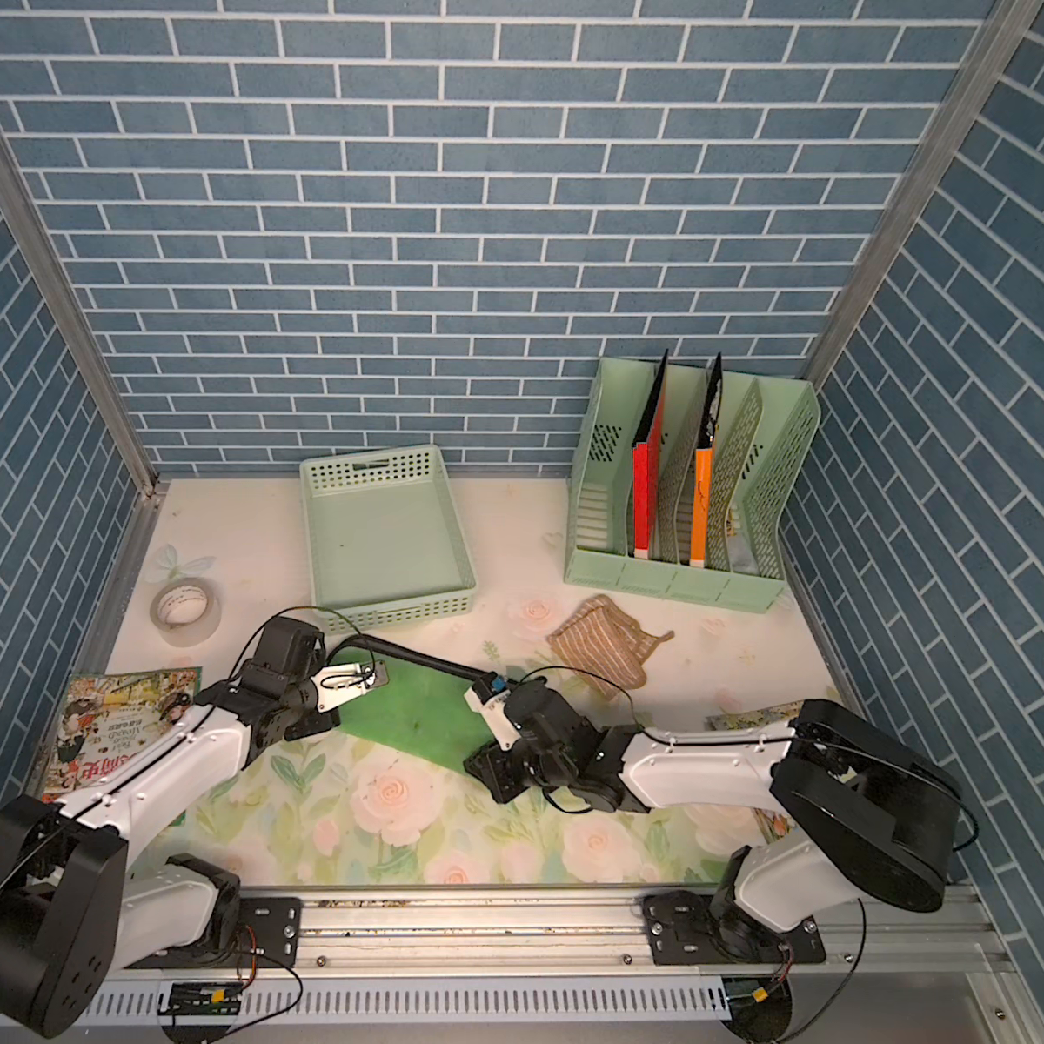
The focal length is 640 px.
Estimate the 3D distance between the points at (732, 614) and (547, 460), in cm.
42.8
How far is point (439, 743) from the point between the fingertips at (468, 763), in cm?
4.7
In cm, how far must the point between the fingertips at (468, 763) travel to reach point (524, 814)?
9.6
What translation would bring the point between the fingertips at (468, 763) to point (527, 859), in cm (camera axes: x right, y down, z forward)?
7.1, 9.9, -6.3
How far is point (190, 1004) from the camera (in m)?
0.735
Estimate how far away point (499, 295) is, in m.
0.977
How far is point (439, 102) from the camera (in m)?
0.784
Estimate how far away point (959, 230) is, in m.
0.805
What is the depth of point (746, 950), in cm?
66.0
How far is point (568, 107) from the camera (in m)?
0.787
